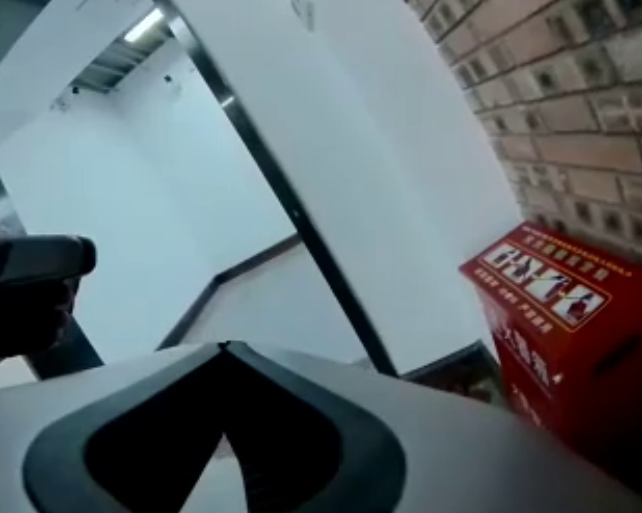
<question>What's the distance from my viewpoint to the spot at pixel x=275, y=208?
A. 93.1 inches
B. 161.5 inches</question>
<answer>B</answer>
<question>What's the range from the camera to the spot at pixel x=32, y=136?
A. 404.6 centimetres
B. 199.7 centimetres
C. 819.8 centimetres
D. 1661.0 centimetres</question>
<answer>B</answer>
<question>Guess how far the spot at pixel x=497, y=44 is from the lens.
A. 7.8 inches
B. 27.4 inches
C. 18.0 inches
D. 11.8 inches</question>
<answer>C</answer>
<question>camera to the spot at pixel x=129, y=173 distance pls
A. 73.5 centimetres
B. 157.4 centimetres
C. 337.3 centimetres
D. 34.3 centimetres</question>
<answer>C</answer>
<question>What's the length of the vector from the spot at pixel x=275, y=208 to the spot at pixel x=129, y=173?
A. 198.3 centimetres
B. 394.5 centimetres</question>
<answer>A</answer>
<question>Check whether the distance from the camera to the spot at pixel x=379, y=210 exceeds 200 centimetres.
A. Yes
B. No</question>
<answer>B</answer>
